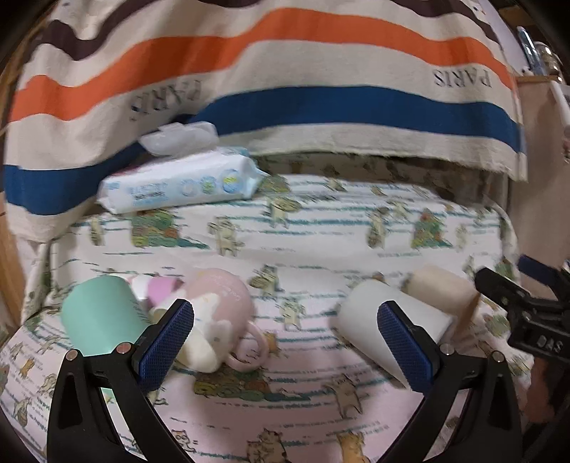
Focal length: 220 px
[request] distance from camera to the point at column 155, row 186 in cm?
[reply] 21.4
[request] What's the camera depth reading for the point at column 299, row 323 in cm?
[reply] 26.6
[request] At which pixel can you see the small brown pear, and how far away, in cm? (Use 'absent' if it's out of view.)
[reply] absent
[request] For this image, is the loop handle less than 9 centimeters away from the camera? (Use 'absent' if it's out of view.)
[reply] no
